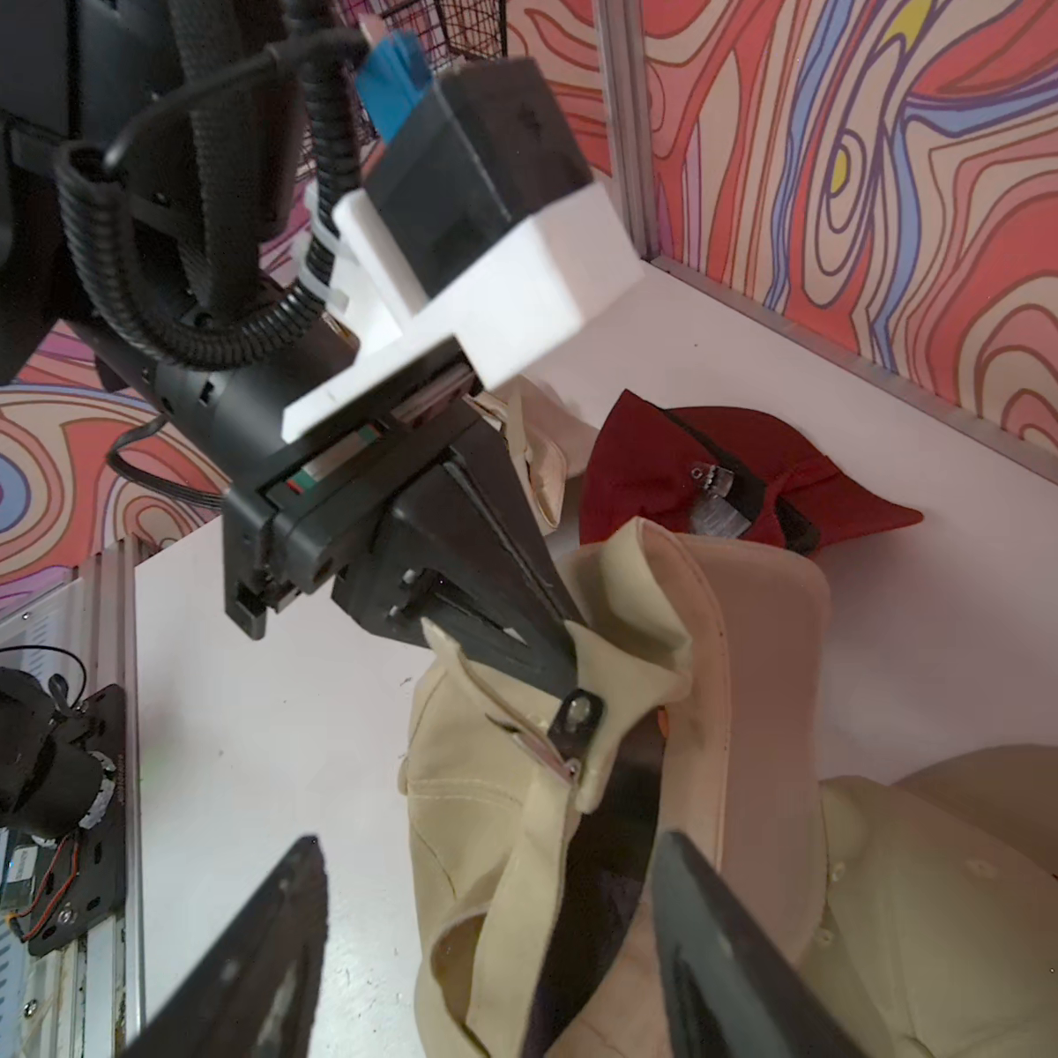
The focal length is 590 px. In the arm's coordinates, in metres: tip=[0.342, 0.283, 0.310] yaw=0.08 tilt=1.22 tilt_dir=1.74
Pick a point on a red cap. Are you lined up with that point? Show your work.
Red cap: at (808, 509)
Where the gripper would land if it went straight down: (635, 1036)
Error right in the image ≈ 0.167 m
Error up in the image ≈ 0.272 m
Image right, in the arm's axes = (cos(yaw), sin(yaw)) = (cos(0.08), sin(0.08)) = (0.997, 0.080)
Image up, in the arm's axes = (-sin(yaw), cos(yaw)) = (-0.080, 0.997)
Move = error right × image right + error up × image up = 0.167 × (0.997, 0.080) + 0.272 × (-0.080, 0.997) = (0.145, 0.285) m
Target = tip + move = (0.342, 0.283) + (0.145, 0.285) = (0.487, 0.568) m
Length of the move = √(0.145² + 0.285²) = 0.320 m
Lined up (within 0.02 m)? 0.320 ≥ 0.02, so no
